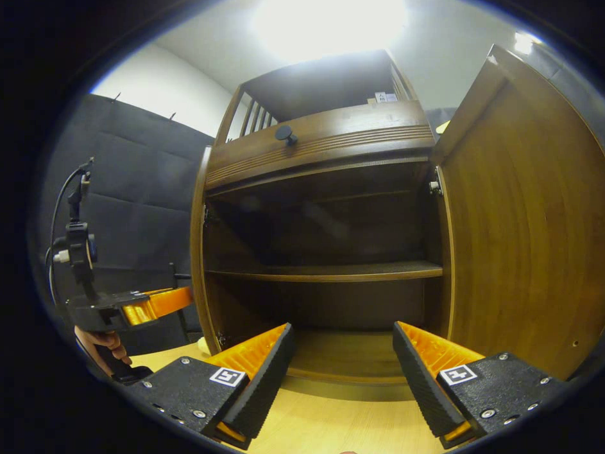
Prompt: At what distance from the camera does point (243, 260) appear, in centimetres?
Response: ~62.6 centimetres

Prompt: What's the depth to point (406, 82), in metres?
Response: ~0.320 metres

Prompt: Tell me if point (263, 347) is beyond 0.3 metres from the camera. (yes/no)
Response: No

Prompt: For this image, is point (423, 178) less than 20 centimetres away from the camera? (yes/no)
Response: No

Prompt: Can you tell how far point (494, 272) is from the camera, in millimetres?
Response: ~122 millimetres

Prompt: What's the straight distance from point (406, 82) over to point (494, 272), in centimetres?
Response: ~48.5 centimetres

